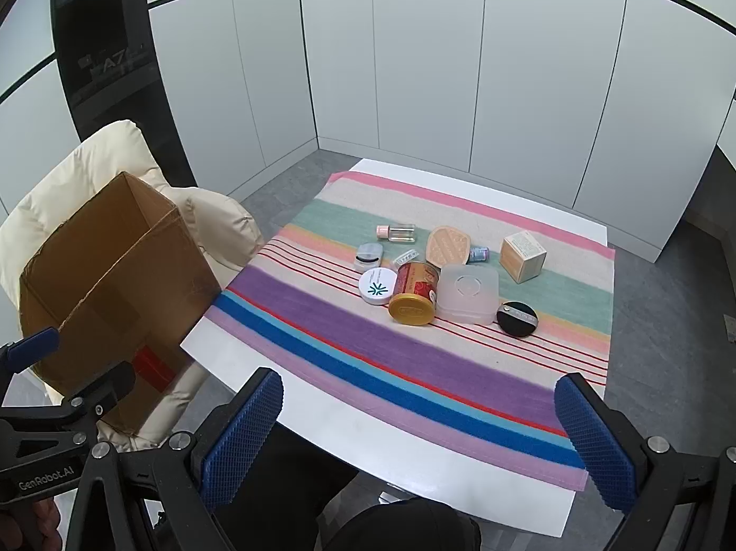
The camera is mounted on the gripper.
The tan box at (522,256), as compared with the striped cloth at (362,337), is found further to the right in the image.
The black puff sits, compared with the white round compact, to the right in the photo.
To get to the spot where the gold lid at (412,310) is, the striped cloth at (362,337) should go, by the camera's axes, 2.5 inches right, 1.4 inches up and 0.4 inches back.
